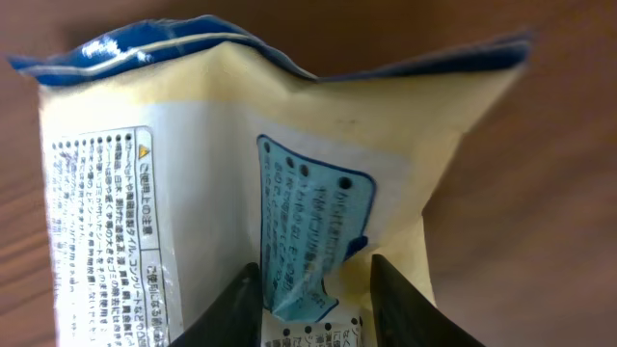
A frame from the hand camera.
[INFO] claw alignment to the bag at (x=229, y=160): Left by 24 mm; up by 32 mm.
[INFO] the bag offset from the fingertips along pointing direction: 22 mm.
